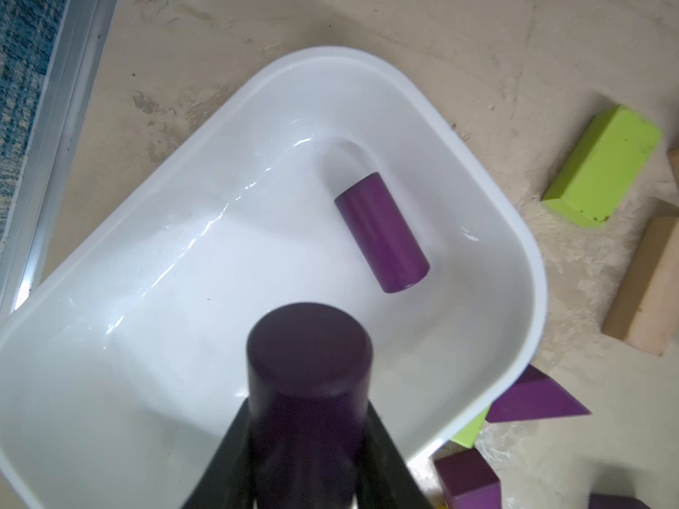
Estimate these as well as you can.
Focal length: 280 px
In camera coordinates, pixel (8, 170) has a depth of 19.9 cm.
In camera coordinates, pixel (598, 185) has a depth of 18.1 cm.
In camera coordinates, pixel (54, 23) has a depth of 19.7 cm.
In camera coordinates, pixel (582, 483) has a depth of 21.1 cm.
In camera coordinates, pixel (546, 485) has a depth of 20.9 cm.
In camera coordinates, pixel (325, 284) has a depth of 18.6 cm.
